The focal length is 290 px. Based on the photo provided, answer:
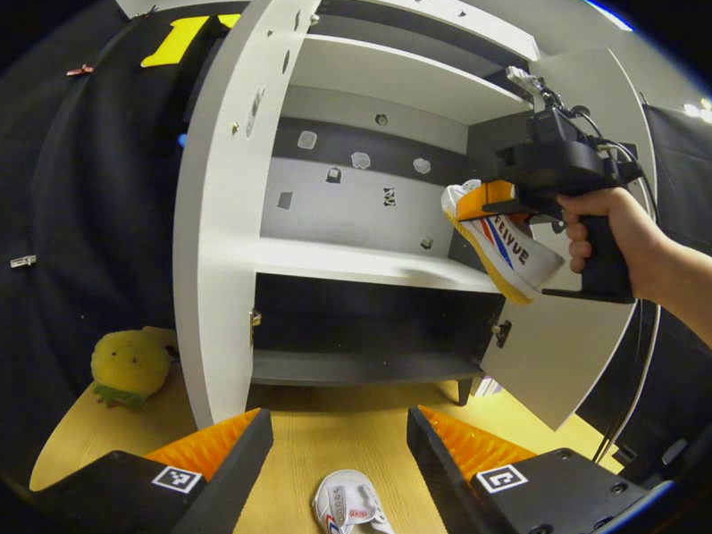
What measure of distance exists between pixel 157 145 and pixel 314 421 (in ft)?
2.69

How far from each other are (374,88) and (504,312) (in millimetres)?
622

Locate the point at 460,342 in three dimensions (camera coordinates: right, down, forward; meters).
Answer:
(0.239, 0.192, 0.598)

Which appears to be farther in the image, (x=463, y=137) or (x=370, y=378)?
(x=463, y=137)

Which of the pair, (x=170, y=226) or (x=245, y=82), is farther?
(x=170, y=226)

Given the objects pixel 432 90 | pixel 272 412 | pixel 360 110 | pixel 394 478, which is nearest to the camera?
pixel 394 478

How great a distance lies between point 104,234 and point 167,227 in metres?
0.21

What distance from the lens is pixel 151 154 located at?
548mm

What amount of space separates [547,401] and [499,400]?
270mm

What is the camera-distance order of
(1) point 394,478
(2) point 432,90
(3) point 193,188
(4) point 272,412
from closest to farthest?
(3) point 193,188, (1) point 394,478, (4) point 272,412, (2) point 432,90

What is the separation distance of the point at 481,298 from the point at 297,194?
0.49m

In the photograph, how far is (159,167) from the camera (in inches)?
22.27

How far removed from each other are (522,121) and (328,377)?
692 mm

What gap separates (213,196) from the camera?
13.8 cm

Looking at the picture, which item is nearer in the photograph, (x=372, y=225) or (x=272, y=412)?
(x=272, y=412)

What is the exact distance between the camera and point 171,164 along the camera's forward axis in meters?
0.58

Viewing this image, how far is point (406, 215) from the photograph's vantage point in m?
0.71

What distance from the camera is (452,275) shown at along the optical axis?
499 millimetres

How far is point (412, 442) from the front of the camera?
0.398 ft

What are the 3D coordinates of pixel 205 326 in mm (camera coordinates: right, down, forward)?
(-91, 40, 152)

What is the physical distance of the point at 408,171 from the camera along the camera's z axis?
68.0cm

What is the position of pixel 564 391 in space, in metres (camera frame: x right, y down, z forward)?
(0.315, 0.204, 0.301)

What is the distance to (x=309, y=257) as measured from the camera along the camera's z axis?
18.29 inches
